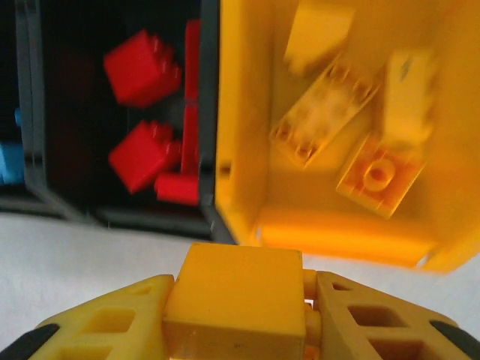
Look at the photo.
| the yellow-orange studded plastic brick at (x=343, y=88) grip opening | 1.2 in |
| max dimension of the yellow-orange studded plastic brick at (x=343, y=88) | 2.6 in |
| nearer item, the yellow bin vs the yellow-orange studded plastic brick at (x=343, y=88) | The yellow-orange studded plastic brick |
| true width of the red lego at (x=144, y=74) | 1.9 in |
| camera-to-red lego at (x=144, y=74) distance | 7.9 in |
